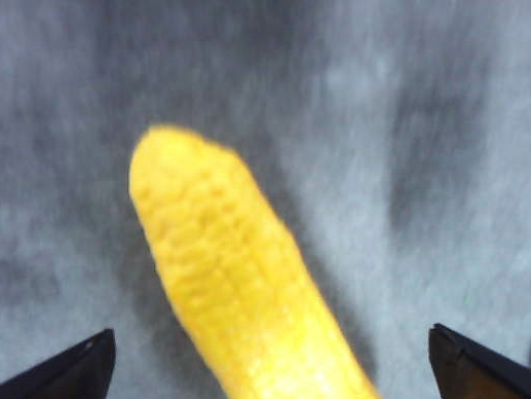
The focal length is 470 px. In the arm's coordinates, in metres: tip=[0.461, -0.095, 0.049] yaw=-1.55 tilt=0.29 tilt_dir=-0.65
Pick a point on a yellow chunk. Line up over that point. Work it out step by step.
Yellow chunk: pixel (243, 297)
Spot straight below the gripper: (273, 341)
Gap right in the image ≈ -0.009 m
Gap up in the image ≈ 0.014 m
Image right, in the arm's axes = (cos(yaw), sin(yaw)) = (cos(-1.55), sin(-1.55)) = (0.021, -1.000)
Image up, in the arm's axes = (-sin(yaw), cos(yaw)) = (1.000, 0.021)
Move = gap right × image right + gap up × image up = -0.009 × (0.021, -1.000) + 0.014 × (1.000, 0.021) = (0.014, 0.009) m
Goal = tip + move = (0.461, -0.095) + (0.014, 0.009) = (0.475, -0.086) m
Length of the move = √(0.014² + 0.009²) = 0.017 m
Lined up before the move (within 0.02 m)? 0.017 < 0.02, so yes
